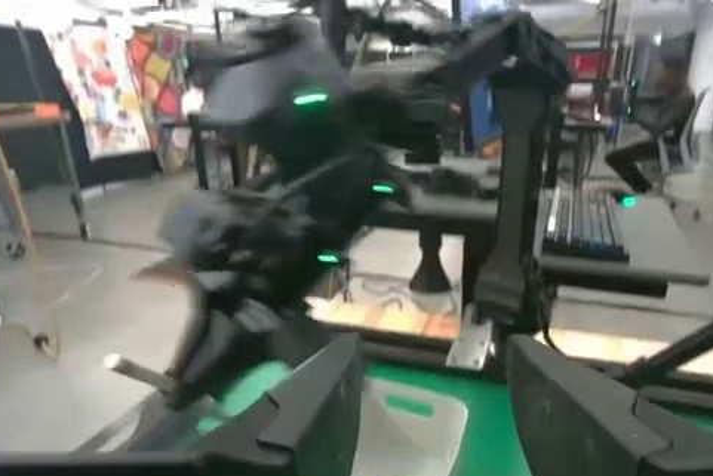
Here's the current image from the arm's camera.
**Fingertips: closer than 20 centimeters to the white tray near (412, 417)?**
No

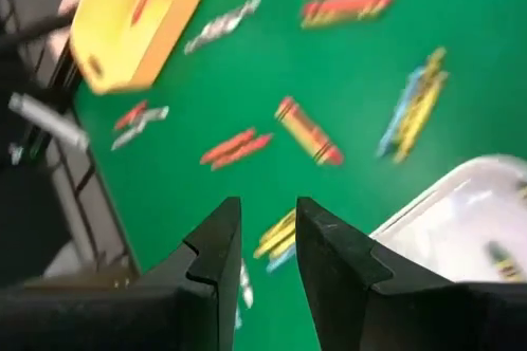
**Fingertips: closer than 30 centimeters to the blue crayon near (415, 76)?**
Yes

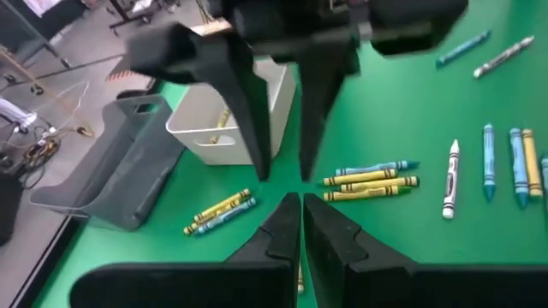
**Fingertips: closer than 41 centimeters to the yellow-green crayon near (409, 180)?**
Yes

